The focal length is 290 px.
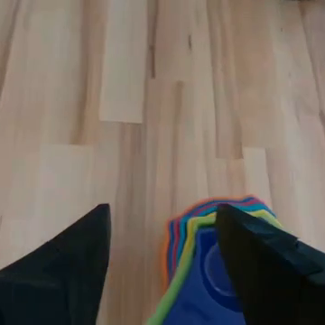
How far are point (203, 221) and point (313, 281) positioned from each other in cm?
12.6

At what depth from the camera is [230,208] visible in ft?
0.33

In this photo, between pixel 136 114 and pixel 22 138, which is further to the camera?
pixel 136 114

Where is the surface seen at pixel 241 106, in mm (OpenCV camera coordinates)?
(79, -57, 302)

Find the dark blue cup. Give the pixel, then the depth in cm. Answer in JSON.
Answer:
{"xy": [213, 270], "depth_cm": 17.7}

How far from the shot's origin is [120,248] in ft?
0.78

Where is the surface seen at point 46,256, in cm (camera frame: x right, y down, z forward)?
(-2.6, 2.1, 6.3)

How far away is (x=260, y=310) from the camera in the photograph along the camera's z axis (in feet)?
0.26

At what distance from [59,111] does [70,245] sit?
223 millimetres

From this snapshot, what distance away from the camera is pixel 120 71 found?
0.29 meters

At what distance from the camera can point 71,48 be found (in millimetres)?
293

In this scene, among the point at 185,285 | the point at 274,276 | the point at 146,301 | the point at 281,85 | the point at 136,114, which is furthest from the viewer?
the point at 281,85

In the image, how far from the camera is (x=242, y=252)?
0.09 m

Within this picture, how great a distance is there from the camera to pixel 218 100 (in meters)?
0.30

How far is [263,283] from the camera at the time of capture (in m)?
0.08

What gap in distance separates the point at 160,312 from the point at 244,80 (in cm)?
24.2

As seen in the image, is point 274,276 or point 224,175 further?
point 224,175

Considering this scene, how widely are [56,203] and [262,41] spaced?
10.98 inches
